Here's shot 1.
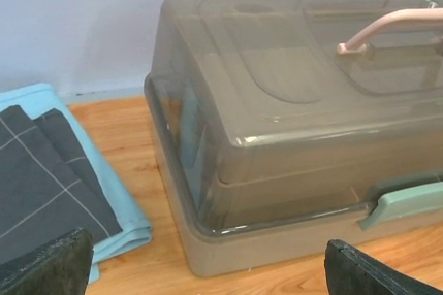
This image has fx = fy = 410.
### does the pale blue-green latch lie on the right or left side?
Right

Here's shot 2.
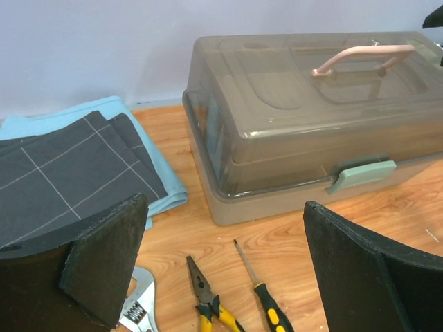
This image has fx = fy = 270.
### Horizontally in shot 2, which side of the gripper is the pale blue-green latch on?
Right

